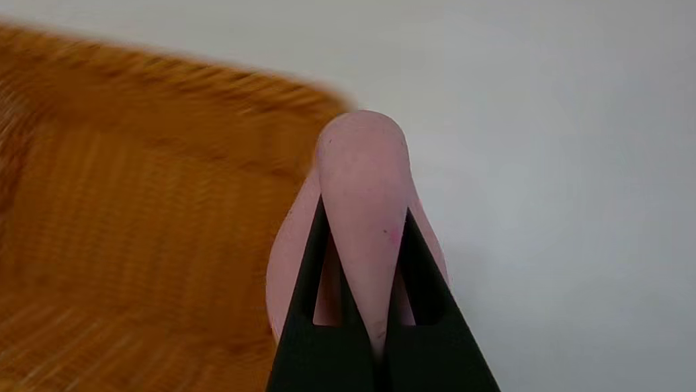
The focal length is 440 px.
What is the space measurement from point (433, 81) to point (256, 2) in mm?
152

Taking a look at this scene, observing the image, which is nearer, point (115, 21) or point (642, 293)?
point (642, 293)

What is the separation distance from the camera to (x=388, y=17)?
12.88 inches

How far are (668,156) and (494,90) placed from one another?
4.61 inches

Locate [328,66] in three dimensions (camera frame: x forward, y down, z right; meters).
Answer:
(0.328, -0.097, -0.015)

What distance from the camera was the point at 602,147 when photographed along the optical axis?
0.991 ft

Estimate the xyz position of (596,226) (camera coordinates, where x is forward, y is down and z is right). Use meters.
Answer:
(0.296, 0.020, 0.162)

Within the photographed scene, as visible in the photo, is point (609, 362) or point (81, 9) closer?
point (609, 362)

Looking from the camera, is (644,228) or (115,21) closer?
(644,228)

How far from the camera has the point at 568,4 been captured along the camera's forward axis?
31.8cm

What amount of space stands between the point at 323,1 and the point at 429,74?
10.0 centimetres

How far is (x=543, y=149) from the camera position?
0.306 meters

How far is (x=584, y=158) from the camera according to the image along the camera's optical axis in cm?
30.2

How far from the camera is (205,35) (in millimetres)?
341

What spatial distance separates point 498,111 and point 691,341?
185 mm

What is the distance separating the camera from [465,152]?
312mm

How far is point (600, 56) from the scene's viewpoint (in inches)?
12.25

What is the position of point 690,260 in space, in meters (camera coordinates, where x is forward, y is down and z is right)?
(0.287, 0.041, 0.215)

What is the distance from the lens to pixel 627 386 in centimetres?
28.3

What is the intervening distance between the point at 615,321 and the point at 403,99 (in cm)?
20.2
